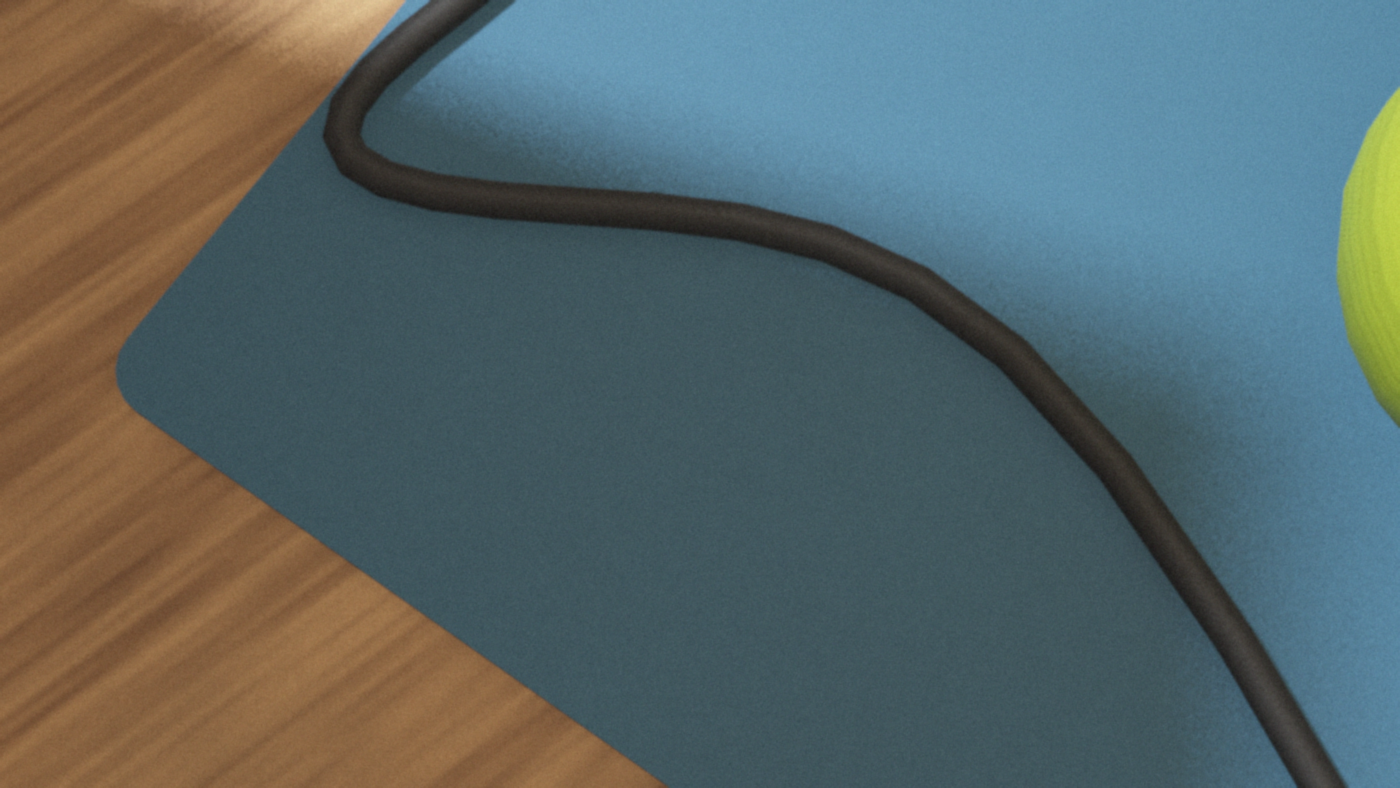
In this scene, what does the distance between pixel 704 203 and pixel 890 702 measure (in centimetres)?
8.3

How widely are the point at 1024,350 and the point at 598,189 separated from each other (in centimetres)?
7.2

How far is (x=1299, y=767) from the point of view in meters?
0.34

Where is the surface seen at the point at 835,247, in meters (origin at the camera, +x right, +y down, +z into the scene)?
(0.021, -0.023, 0.360)

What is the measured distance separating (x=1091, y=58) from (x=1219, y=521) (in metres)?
0.08

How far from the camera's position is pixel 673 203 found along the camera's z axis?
36.2cm

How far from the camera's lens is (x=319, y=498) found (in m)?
0.35

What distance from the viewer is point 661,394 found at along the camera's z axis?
1.175 ft

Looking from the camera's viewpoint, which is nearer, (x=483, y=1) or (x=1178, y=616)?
(x=1178, y=616)

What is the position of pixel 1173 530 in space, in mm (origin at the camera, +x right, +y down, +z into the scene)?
(72, 21, 346)

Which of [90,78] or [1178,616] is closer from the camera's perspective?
[1178,616]

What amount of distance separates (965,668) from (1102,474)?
0.04 m

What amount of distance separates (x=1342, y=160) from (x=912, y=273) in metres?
0.07

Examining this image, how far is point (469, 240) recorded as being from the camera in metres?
0.37

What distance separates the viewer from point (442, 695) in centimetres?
34.4

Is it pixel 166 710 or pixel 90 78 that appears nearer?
pixel 166 710

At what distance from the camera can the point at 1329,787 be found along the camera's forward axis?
33.4cm

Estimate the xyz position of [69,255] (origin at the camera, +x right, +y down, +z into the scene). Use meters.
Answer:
(-0.101, -0.022, 0.366)

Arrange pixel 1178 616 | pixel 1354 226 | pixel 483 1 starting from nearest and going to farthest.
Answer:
pixel 1354 226 → pixel 1178 616 → pixel 483 1

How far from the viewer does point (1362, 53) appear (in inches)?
14.86

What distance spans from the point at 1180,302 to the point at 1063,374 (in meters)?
0.02

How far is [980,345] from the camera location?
0.36 meters

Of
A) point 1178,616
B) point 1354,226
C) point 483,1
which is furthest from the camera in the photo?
point 483,1
